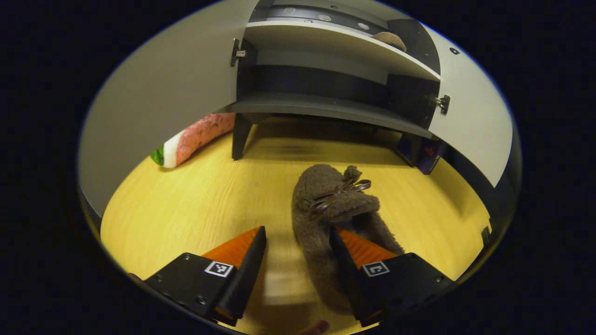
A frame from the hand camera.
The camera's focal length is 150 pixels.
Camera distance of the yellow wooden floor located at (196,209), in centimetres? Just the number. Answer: 17.2
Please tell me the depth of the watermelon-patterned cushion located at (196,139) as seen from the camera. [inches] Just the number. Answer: 10.3
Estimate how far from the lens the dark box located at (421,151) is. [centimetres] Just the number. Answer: 29.4
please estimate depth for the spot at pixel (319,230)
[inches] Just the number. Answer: 5.8
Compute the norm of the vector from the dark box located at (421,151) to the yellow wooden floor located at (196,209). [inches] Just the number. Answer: 20.1
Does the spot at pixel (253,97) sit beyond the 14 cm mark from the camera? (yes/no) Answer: yes
